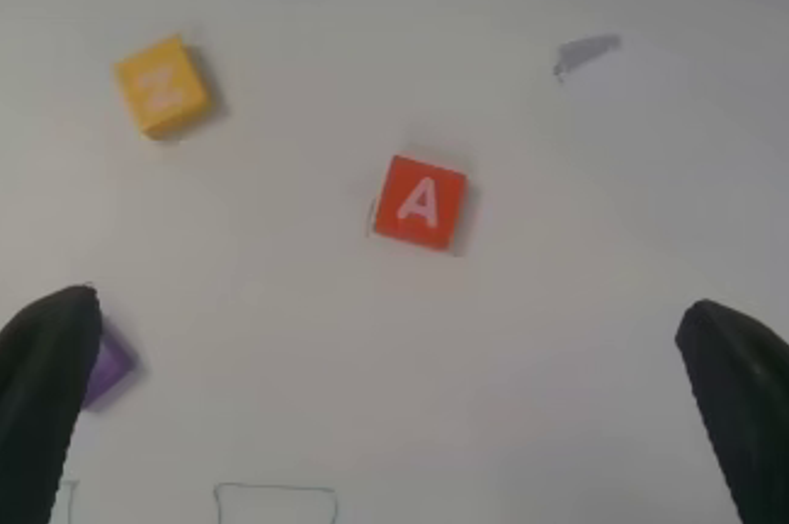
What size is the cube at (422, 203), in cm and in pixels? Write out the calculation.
Real size ≈ 3.2 cm
Opposite edges: (381, 192), (460, 214)
Size in pixels = sqrt((460 - 381)^2 + (214 - 192)^2) = 82 px
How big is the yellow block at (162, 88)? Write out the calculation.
Real size ≈ 3.2 cm
Opposite edges: (144, 52), (180, 123)
Size in pixels = sqrt((180 - 144)^2 + (123 - 52)^2) = 80 px
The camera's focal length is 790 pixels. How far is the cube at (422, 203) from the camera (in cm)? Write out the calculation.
Depth = focal length * real size / size in pixels = 790 * 3.2 / 82 = 30.8 cm
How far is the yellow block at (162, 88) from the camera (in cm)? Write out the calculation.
Depth = focal length * real size / size in pixels = 790 * 3.2 / 80 = 31.6 cm
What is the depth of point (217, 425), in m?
0.327
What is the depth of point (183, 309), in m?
0.327
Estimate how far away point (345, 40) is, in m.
0.321
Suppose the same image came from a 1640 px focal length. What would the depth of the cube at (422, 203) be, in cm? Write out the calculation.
Depth = focal length * real size / size in pixels = 1640 * 3.2 / 82 = 64.0 cm
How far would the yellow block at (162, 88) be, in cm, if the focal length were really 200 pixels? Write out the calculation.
Depth = focal length * real size / size in pixels = 200 * 3.2 / 80 = 8.0 cm
